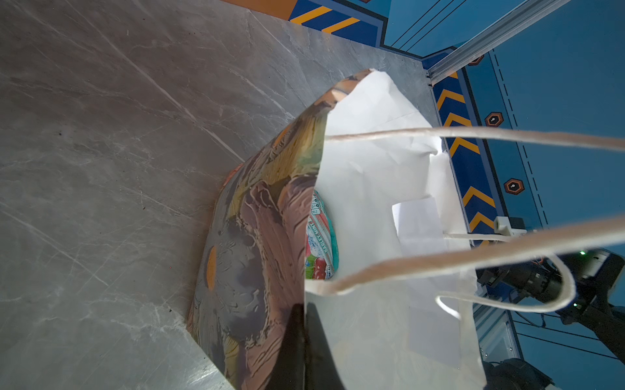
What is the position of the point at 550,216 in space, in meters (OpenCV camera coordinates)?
(0.666, 0.063, 0.594)

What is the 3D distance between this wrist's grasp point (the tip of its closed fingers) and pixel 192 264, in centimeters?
25.7

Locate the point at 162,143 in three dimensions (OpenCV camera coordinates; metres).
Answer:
(-0.198, -0.063, 0.307)

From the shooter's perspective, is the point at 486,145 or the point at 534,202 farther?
the point at 486,145

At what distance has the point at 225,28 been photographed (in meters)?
0.39

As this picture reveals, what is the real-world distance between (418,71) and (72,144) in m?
0.84

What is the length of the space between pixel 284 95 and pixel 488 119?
663 millimetres

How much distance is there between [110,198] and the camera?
26.8cm

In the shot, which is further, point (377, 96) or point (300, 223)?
point (377, 96)

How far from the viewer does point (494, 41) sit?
2.079ft

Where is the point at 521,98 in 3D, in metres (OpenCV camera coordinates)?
(0.607, -0.243, 0.613)

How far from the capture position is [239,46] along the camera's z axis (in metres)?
0.39

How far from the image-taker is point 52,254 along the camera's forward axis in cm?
23.6

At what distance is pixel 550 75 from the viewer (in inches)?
22.21

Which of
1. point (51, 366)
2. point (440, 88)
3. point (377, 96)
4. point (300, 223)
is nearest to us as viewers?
point (300, 223)

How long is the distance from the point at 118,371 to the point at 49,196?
19.8 cm

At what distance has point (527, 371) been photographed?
16.44 inches

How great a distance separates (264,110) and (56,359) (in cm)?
39.0

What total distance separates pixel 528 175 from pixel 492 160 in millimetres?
94

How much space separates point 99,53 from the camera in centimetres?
28.9

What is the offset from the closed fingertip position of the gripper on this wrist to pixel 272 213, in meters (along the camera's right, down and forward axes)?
(-0.015, -0.041, 0.011)

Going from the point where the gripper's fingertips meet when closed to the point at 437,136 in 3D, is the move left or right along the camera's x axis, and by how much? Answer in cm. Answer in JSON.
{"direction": "right", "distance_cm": 11.1}

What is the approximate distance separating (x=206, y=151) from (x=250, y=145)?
0.230 ft

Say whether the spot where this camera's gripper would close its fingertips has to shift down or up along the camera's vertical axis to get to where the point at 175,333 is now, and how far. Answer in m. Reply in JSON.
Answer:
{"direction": "down", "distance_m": 0.116}

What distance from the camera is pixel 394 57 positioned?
64.3cm

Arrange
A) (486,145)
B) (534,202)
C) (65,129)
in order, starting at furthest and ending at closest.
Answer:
(486,145) → (534,202) → (65,129)

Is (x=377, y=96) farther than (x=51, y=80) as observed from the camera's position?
No
